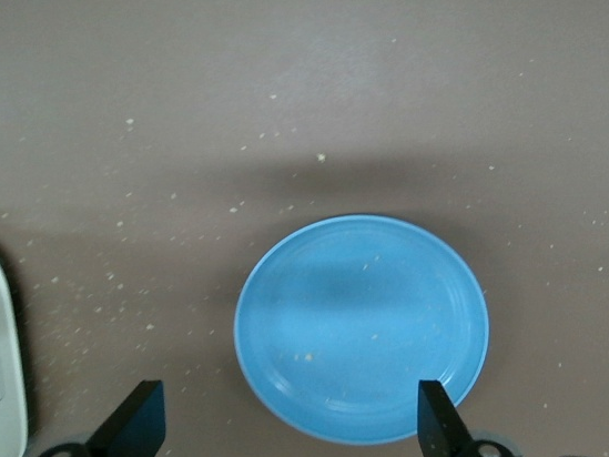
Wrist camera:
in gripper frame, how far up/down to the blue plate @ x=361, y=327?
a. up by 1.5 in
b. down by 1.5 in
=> b
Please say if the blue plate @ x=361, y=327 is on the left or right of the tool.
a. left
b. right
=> b
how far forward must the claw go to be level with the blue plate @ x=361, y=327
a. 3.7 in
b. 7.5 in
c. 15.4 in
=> b
